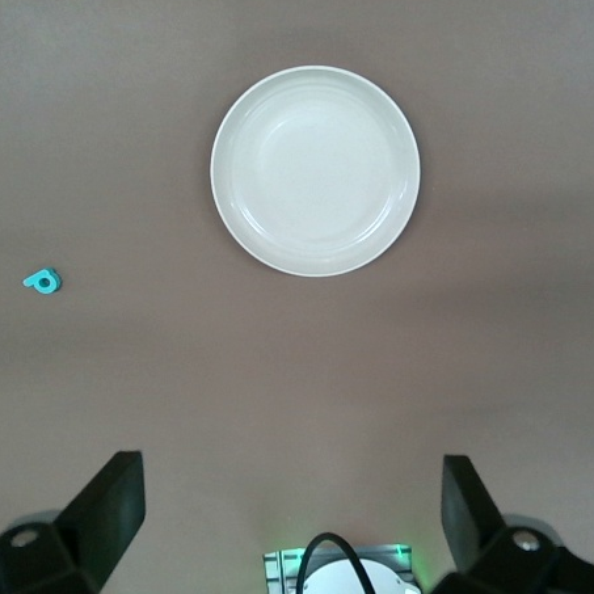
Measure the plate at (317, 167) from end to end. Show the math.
True size ~ 19.9 cm
Opposite edges: (315, 66), (315, 276)
Size in the image = 276 - 66 = 210 px
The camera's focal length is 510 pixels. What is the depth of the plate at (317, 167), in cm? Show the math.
Distance = focal length * true size / size in the image = 510 * 19.9 / 210 = 48.3 cm
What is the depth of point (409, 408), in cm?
60.0
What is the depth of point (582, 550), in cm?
68.5
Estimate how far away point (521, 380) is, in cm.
59.2
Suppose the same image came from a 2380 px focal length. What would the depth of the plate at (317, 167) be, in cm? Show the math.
Distance = focal length * true size / size in the image = 2380 * 19.9 / 210 = 225.5 cm
